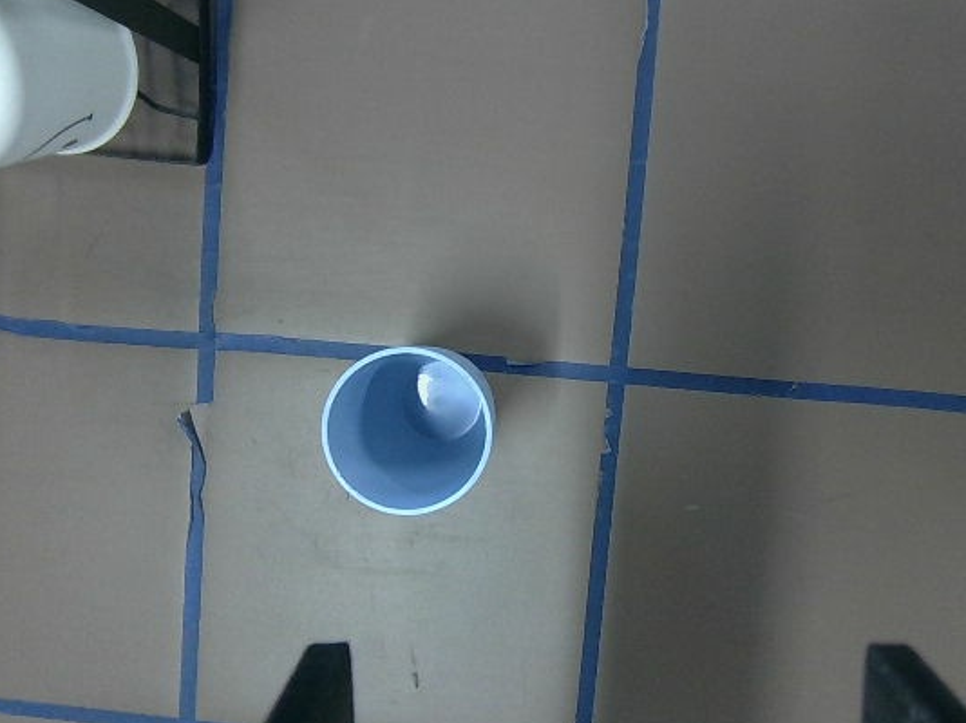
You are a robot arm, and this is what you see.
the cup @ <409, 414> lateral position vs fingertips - 8.8 cm left
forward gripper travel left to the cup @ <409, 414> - 32.5 cm
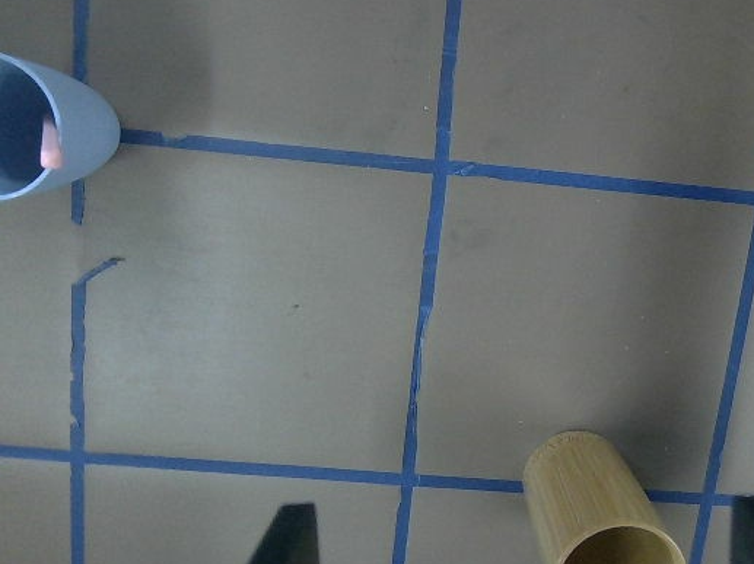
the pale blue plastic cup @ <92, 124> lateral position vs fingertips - 23.7 cm left
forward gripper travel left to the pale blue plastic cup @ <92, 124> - 25.6 cm
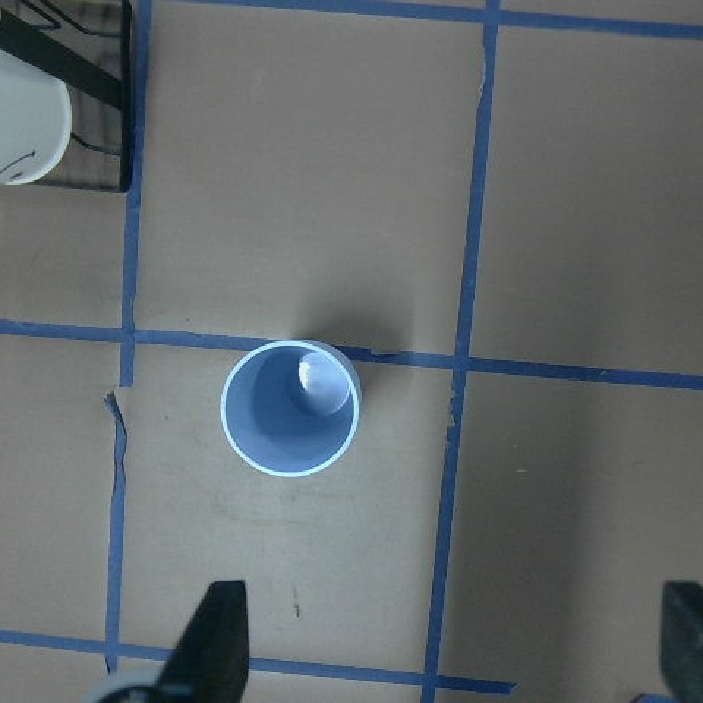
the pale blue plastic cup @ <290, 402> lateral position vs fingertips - 9.0 cm left
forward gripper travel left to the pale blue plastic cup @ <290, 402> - 32.2 cm
